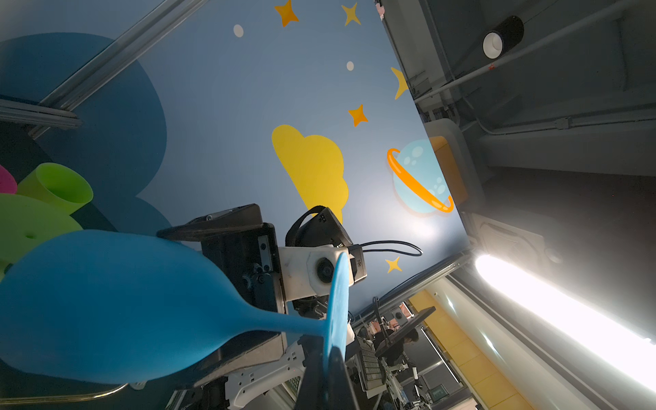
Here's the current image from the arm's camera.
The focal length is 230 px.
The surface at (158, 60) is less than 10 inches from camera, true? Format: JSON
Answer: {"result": false}
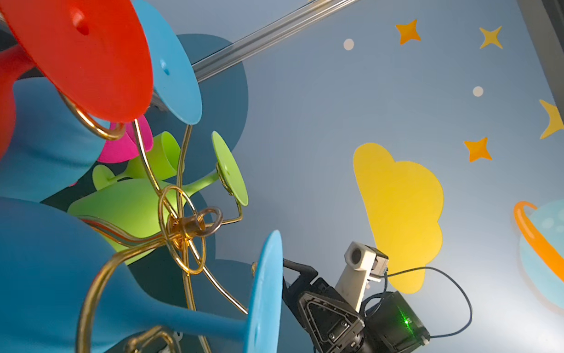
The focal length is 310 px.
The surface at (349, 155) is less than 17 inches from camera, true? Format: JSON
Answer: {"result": false}
